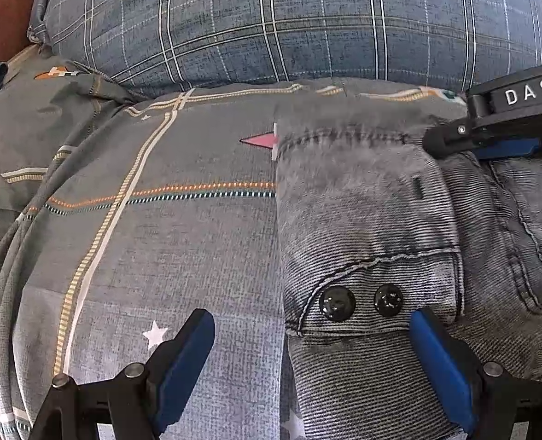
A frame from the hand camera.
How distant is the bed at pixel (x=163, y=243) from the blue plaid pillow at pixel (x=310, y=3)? 35.7 centimeters
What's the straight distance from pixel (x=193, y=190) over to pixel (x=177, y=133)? 10.9 centimeters
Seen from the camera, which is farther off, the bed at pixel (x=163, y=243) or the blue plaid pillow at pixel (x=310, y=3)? The blue plaid pillow
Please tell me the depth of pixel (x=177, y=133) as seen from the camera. 27.8 centimeters
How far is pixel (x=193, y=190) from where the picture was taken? 20.4 centimeters
